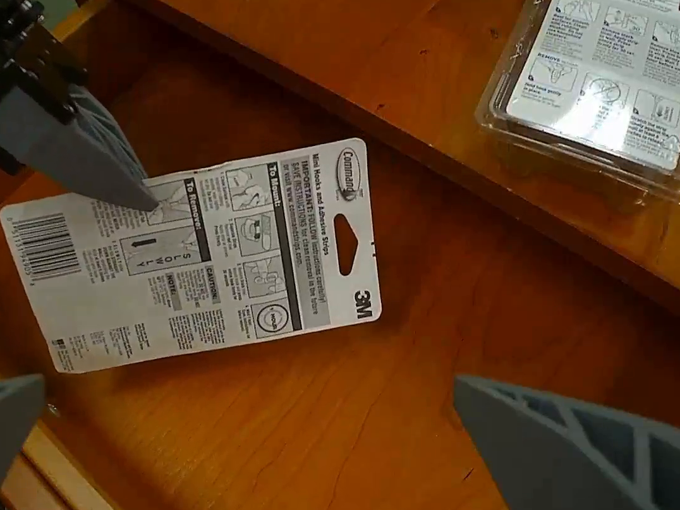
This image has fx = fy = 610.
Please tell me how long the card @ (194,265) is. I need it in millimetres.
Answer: About 171 millimetres, I think.
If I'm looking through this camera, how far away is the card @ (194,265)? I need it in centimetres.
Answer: Roughly 29.3 centimetres from the viewpoint.
